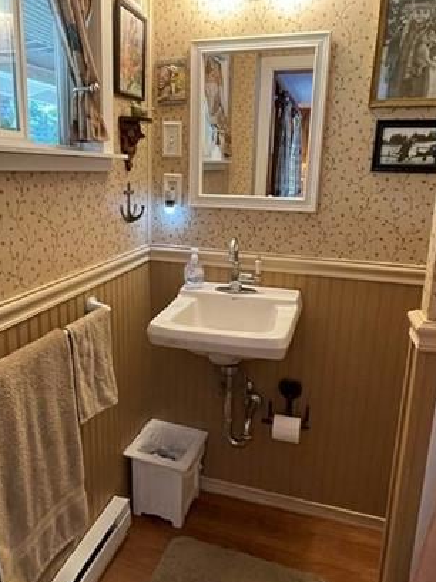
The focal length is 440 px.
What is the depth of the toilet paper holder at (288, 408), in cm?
189.8
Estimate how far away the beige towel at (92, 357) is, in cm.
142.9
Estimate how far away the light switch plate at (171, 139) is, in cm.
184.5
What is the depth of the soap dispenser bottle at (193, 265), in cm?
185.5
